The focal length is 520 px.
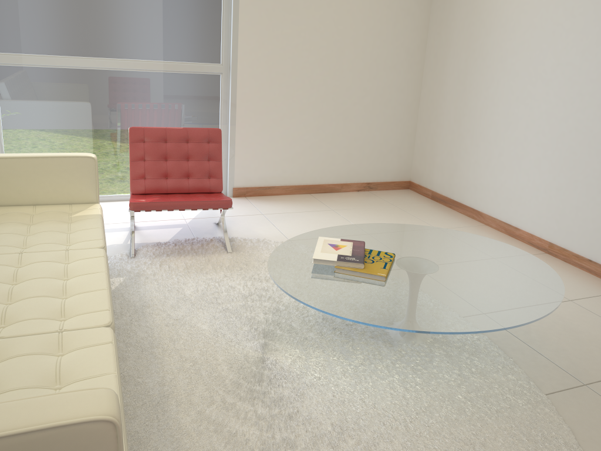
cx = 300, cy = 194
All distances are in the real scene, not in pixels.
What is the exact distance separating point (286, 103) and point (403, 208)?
5.08 feet

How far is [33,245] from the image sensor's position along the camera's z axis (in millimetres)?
2563

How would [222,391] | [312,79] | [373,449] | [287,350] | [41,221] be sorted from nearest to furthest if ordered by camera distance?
1. [373,449]
2. [222,391]
3. [287,350]
4. [41,221]
5. [312,79]

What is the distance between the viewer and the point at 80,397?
40.9 inches

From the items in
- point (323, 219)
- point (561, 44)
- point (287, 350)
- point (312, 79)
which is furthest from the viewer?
point (312, 79)

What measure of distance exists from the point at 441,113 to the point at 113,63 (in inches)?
125

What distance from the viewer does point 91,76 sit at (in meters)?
4.45

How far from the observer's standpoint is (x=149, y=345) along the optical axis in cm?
253

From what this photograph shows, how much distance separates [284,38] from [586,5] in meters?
2.51

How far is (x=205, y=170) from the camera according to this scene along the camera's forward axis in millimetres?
4033

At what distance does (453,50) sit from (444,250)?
2.86 m

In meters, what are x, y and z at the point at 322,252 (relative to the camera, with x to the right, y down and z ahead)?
(0.11, 0.29, 2.64)

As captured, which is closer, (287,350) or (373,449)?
(373,449)

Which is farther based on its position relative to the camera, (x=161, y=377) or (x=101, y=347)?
(x=161, y=377)

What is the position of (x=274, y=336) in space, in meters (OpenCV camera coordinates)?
(-0.13, 0.73, 2.68)

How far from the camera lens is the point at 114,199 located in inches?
189

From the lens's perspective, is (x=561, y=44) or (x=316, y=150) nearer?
(x=561, y=44)

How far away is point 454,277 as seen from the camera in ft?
8.44

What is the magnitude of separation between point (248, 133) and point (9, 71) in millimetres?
2071

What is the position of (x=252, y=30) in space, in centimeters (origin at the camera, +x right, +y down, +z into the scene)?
(-45, -151, 479)

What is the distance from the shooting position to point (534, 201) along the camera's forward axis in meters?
4.26

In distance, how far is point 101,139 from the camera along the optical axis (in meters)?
4.62

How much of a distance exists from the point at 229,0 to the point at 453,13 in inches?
85.8
